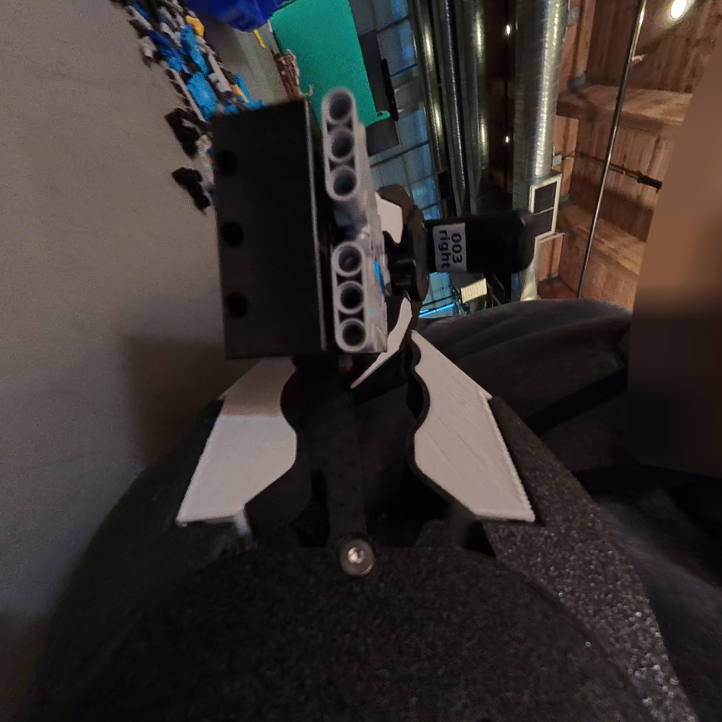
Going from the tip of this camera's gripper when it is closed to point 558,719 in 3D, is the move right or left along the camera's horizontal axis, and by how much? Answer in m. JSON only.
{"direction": "right", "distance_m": 0.024}

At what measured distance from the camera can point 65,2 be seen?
15.0 centimetres

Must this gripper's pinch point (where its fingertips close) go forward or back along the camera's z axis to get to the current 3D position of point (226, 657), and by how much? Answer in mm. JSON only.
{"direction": "back", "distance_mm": 112}

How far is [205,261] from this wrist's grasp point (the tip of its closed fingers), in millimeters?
121

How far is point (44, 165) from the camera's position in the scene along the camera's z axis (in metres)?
0.113

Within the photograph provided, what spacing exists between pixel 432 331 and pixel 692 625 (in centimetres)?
30.4

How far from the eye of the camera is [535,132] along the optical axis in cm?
308.2

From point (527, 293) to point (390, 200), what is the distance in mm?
5070

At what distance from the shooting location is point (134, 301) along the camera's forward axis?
0.133m

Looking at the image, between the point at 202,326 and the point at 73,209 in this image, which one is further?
the point at 202,326

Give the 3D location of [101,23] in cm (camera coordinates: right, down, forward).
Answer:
(-14.6, -19.0, 17.0)

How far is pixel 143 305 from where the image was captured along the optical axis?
137mm

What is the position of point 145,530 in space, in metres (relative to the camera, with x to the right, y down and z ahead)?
(-0.042, 0.033, 0.059)

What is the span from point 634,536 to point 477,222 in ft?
0.812

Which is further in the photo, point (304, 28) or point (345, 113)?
point (304, 28)

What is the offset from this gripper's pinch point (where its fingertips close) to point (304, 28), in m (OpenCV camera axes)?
(-0.183, -1.067, 0.832)

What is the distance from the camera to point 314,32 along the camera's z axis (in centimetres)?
99.1

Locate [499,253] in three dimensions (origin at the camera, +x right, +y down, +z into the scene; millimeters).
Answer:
(107, -83, 233)

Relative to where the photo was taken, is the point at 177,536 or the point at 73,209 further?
the point at 73,209

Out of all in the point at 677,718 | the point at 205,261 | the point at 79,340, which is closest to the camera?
the point at 677,718

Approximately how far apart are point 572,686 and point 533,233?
0.248 meters

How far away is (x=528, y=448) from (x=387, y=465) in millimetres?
204

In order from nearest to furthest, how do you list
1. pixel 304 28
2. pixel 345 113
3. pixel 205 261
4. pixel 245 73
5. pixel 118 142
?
1. pixel 345 113
2. pixel 118 142
3. pixel 205 261
4. pixel 245 73
5. pixel 304 28

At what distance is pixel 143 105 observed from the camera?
184 mm

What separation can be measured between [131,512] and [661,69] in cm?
430.8

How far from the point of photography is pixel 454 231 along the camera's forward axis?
0.248m

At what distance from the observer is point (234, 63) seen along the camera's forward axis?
41.2 cm
